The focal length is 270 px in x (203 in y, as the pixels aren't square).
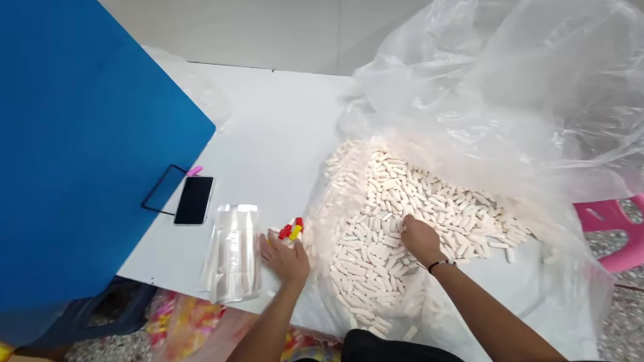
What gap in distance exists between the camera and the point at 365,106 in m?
0.76

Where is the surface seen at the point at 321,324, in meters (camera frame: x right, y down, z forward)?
(-0.003, 0.381, 0.593)

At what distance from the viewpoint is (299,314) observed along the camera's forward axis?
1.996 feet

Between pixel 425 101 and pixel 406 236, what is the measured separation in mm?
431

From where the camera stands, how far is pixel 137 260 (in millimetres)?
657

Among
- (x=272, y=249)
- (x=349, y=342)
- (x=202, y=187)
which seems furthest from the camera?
(x=202, y=187)

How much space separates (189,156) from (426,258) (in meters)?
0.65

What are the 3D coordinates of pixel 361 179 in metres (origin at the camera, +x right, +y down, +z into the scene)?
(0.094, -0.009, 0.659)

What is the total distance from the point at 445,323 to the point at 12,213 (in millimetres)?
987

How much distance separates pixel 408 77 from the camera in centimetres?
63.0

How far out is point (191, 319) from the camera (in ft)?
3.40

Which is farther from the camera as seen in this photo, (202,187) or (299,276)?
(202,187)

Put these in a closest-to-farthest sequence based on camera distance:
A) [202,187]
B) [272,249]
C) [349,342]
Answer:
[349,342], [272,249], [202,187]

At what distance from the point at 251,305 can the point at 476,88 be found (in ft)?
2.65

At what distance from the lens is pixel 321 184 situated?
2.250 feet

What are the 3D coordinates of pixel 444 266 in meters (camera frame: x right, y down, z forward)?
(0.200, 0.182, 0.477)

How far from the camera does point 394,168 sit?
0.70 m

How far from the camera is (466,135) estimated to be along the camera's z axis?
554mm

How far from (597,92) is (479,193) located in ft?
1.13

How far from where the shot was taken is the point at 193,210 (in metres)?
0.69

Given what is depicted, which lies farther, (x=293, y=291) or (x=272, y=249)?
(x=272, y=249)

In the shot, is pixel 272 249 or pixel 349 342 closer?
pixel 349 342

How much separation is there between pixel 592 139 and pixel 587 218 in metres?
0.54
